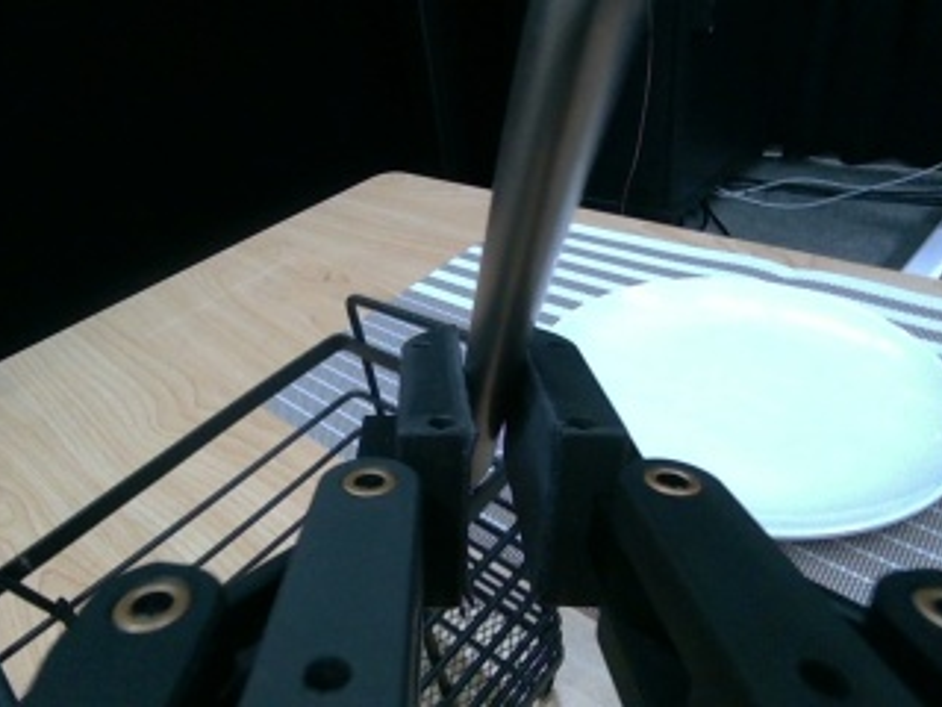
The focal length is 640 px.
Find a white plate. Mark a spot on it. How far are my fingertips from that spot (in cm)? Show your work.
Where the fingertips would meet: pixel (469, 402), depth ≈ 11.2 cm
White plate: pixel (769, 387), depth ≈ 33.2 cm
Forward = object depth - fingertip depth = 33.2 - 11.2 = 22.0 cm
Right of the fingertips ≈ 17.5 cm
Down from the fingertips ≈ 0.9 cm
Total distance = √(forward² + right² + down²) = √(22.0² + 17.5² + 0.9²) = 28.1 cm
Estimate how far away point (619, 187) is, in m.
1.488
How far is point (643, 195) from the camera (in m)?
1.516
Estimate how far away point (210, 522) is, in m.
0.325
